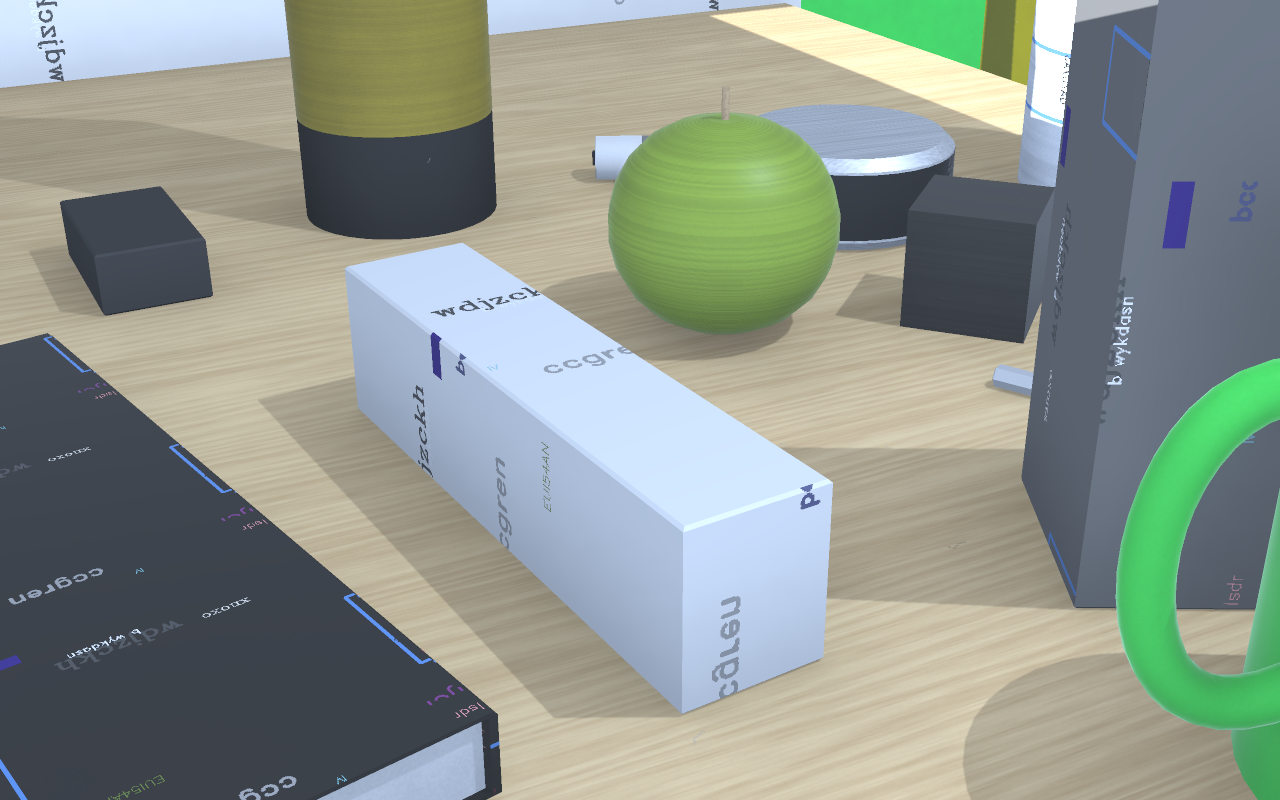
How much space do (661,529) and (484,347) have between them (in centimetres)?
9.3

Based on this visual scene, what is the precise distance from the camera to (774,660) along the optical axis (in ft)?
1.074

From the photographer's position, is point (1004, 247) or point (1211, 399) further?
point (1004, 247)

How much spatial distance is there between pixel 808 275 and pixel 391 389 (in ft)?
0.448

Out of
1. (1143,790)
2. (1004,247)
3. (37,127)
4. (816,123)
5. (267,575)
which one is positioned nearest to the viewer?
(1143,790)

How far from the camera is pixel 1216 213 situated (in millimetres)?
311

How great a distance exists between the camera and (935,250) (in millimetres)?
489

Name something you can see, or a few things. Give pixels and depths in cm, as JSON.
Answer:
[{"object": "box", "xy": [136, 250], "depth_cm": 51.3}]

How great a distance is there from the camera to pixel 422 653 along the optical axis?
30.5 cm

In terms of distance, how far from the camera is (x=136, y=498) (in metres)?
0.363

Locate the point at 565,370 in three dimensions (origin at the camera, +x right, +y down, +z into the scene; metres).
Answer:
(-0.018, -0.007, 0.366)

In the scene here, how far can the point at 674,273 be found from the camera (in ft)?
1.528

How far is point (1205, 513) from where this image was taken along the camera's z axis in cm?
34.1

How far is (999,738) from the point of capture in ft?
1.021

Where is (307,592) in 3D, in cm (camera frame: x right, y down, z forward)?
(-7.1, 4.1, 32.6)

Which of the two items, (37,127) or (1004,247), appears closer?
(1004,247)

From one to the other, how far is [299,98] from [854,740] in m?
0.368

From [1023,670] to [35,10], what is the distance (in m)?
0.661
